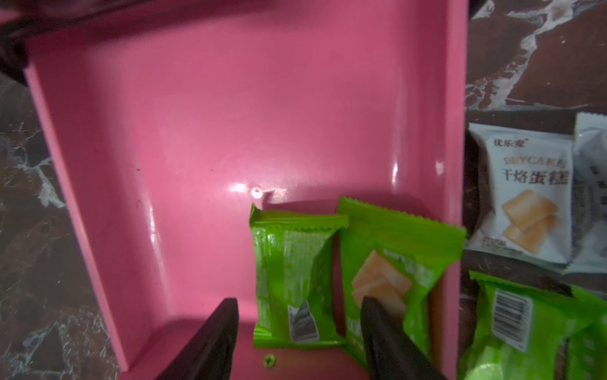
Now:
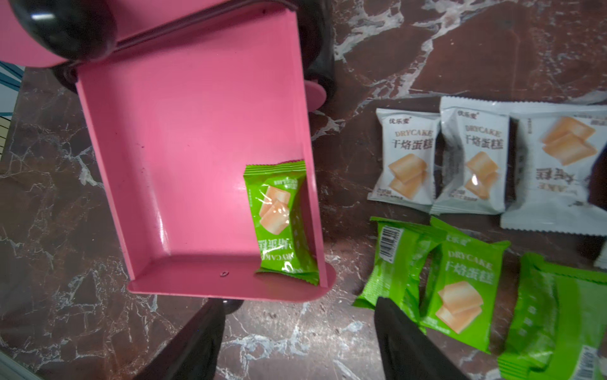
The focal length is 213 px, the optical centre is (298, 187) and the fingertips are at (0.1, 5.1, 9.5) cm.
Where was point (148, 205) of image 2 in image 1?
[147, 255]
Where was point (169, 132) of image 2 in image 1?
[182, 149]
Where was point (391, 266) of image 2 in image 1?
[523, 356]
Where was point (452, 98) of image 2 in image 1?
[593, 116]
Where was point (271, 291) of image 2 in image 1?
out of view
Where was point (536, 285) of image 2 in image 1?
out of view
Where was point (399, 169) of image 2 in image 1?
[515, 211]
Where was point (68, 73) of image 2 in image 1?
[8, 51]
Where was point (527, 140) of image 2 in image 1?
out of view
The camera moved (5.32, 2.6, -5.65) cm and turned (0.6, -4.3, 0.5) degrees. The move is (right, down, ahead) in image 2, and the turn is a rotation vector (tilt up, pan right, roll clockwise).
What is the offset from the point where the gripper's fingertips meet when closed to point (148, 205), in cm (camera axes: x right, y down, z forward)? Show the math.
Match in image 1: (147, 255)
Lens distortion: small
With the camera's turn undone = (147, 255) rotated by (-0.6, 4.3, -0.5) degrees = (170, 255)
Parallax in y = 255 − 205 = 50 px
Pixels from centre = 255 − 187 = 68 px
Depth = (focal length × move down − pixels from centre × move ahead) ÷ parallax = (213 × 2.6 − 68 × (-5.65)) ÷ 50 = (553.8 − (-384.2)) ÷ 50 = 938 ÷ 50 = 18.8 cm
Right of the camera = (x − centre x) × depth ÷ focal length = (148 − 298) × 18.8 ÷ 213 = -13.2 cm
Down from the camera = (y − centre y) × depth ÷ focal length = (205 − 187) × 18.8 ÷ 213 = 1.6 cm
From the fingertips = (right, down, depth) − fingertips = (-13.2, 1.6, 18.8) − (0.1, 5.1, 9.5) = (-13.3, -3.5, 9.3) cm
Is that point where the fingertips would close? no
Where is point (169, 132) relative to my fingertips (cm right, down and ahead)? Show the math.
Match in image 1: (182, 149)
Lens distortion: small
With the camera's turn undone = (182, 149) rotated by (-0.6, 4.3, -0.5) degrees = (202, 154)
Parallax in x = 202 − 169 = 33 px
Pixels from centre = 202 − 298 = -96 px
Depth = (focal length × move right − pixels from centre × move ahead) ÷ parallax = (213 × 5.32 − (-96) × (-5.65)) ÷ 33 = (1133.16 − 542.4) ÷ 33 = 590.76 ÷ 33 = 17.9 cm
Right of the camera ≈ -10.8 cm
Down from the camera ≈ -4.2 cm
From the fingertips = (right, down, depth) − fingertips = (-10.8, -4.2, 17.9) − (0.1, 5.1, 9.5) = (-10.9, -9.3, 8.4) cm
Is that point where the fingertips would close? no
